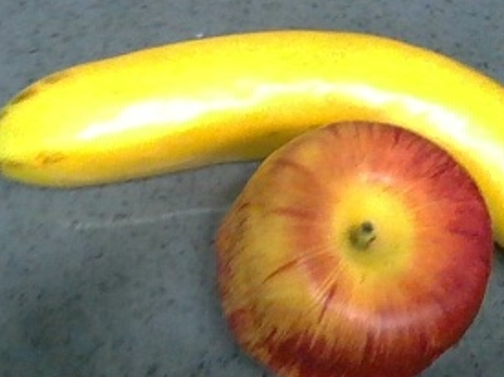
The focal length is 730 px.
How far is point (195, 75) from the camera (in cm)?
22.6
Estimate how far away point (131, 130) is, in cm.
22.1
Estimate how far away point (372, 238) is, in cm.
17.1
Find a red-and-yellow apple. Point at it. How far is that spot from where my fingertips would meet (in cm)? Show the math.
Where the fingertips would meet: at (254, 300), depth ~ 10.2 cm
Red-and-yellow apple: at (356, 240), depth ~ 17.1 cm
Ahead = object depth - fingertip depth = 17.1 - 10.2 = 6.9 cm
Right of the fingertips ~ 3.0 cm
Down from the fingertips ~ 0.1 cm
Straight-line distance = sqrt(ahead**2 + right**2 + down**2) = sqrt(6.9**2 + 3.0**2 + 0.1**2) = 7.5 cm
